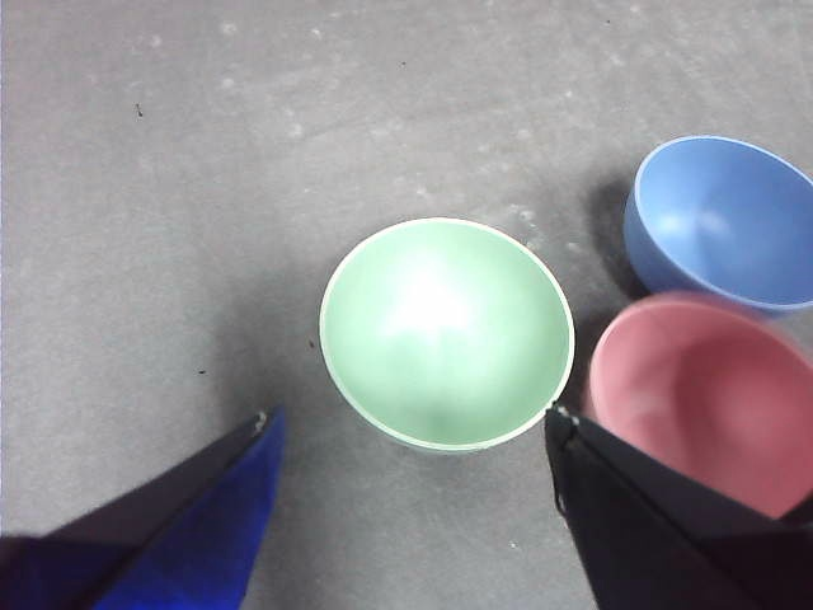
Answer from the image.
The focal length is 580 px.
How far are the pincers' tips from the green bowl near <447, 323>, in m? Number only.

0.286

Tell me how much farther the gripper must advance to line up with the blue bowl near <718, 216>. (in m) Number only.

0.347

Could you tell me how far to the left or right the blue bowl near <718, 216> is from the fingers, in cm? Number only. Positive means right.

24.2

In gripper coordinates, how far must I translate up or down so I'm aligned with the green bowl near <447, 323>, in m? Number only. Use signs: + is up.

-0.086

